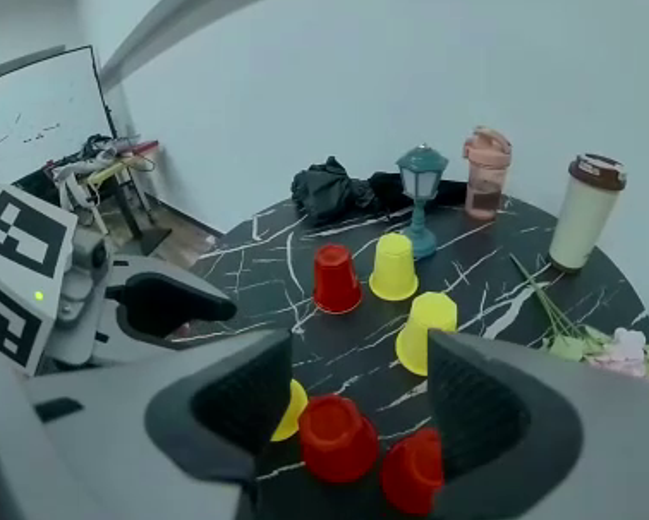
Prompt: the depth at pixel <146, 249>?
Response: 190.9 cm.

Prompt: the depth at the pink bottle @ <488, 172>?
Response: 42.1 cm.

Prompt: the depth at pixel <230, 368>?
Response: 7.1 cm.

